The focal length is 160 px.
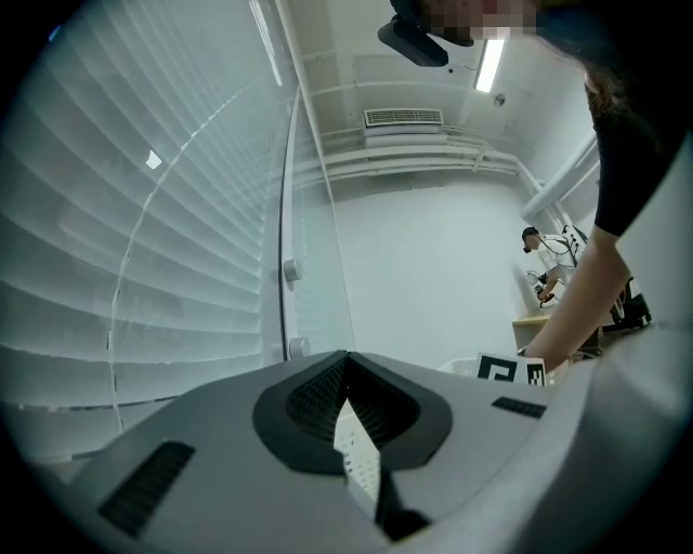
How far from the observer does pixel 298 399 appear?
61 millimetres

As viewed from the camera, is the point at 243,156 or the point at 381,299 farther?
the point at 381,299

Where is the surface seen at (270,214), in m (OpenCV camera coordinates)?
(-0.120, -0.094, 0.236)

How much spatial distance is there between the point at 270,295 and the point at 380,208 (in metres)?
1.85

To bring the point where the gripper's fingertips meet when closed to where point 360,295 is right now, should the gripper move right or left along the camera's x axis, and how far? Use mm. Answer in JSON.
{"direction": "right", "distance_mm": 107}

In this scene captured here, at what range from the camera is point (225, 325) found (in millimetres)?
123

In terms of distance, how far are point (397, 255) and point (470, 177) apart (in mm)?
2015

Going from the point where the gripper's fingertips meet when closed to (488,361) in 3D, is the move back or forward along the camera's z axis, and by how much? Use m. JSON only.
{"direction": "forward", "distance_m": 0.042}

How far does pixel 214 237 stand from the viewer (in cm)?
12.5

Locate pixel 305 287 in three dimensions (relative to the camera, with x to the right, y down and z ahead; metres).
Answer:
(-0.094, 0.030, 0.371)

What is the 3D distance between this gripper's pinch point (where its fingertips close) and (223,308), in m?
0.12

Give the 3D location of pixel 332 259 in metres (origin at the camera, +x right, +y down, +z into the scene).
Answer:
(-0.079, -0.089, 0.950)

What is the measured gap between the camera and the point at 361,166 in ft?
5.33

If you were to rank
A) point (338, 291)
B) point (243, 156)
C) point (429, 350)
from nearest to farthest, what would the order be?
1. point (243, 156)
2. point (338, 291)
3. point (429, 350)

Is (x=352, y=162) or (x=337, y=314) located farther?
(x=352, y=162)

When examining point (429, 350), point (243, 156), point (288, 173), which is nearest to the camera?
point (243, 156)

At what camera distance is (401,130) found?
1.36 meters

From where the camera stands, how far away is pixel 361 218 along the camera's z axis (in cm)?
174.5

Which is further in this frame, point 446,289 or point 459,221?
point 459,221

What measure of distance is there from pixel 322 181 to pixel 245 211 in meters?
1.11

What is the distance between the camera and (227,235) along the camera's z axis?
143 millimetres

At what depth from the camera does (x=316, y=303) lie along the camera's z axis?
43.9 centimetres

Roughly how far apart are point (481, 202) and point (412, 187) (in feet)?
3.26

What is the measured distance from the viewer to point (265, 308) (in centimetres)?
19.0

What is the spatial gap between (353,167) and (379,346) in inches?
71.56

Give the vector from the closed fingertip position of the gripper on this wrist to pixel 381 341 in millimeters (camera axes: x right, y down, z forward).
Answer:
(270, 477, 1106)
